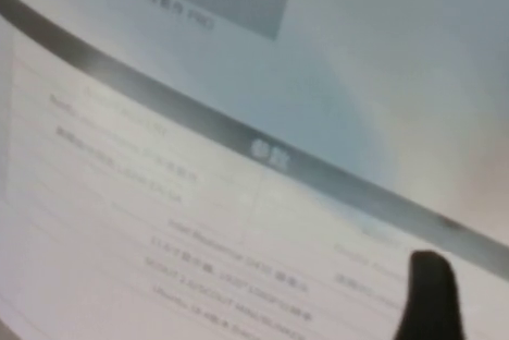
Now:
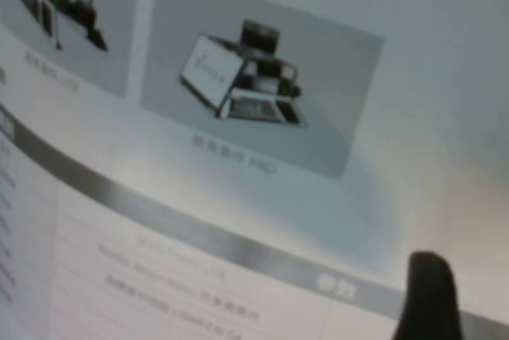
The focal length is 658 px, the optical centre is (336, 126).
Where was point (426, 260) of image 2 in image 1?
on the gripper
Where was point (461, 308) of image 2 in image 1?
[387, 184]
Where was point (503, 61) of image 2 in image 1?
out of view
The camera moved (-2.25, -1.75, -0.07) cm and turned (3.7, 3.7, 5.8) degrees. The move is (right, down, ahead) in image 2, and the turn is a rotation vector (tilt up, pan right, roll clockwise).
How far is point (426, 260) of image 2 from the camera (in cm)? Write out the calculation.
In image 1: it moves with the camera, so can't triangulate
Depth by eye ≈ 11.2 cm
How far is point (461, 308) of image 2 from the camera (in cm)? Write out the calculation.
In image 1: (387, 184)
Lens distortion: small
With the camera's turn undone = (387, 184) rotated by (-3.7, -3.7, -5.8) degrees = (352, 223)
Shift in x = 352 - 461 = -109 px
Pixels from centre = 352 - 336 = 16 px
Depth = (focal length · move right - pixels from centre · move ahead) / shift = (658 · (-2.25) - 16 · (-0.07)) / (-109) = (-1480.5 - (-1.12)) / (-109) = -1479.38 / (-109) = 13.6 cm
